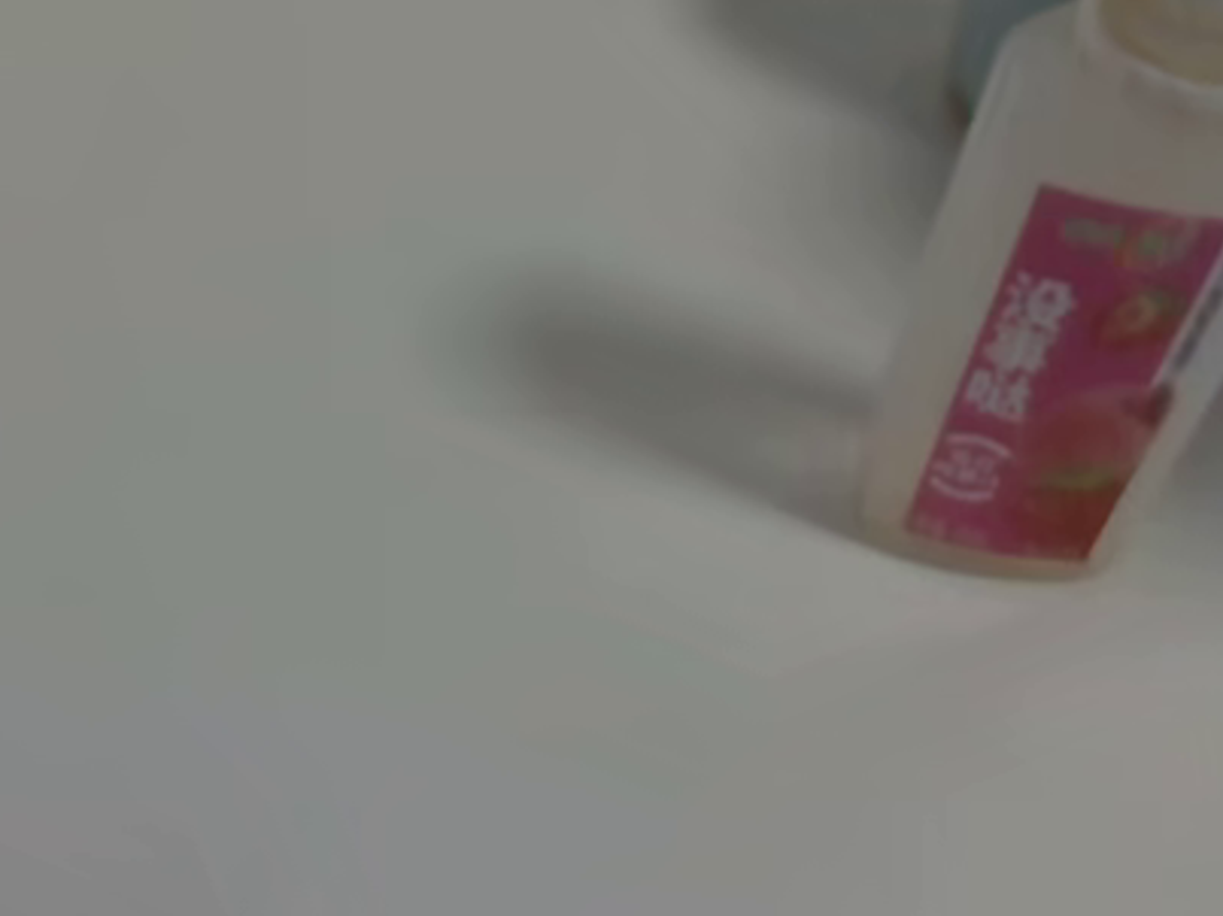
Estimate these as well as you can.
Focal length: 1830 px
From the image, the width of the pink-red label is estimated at 0.038 metres.
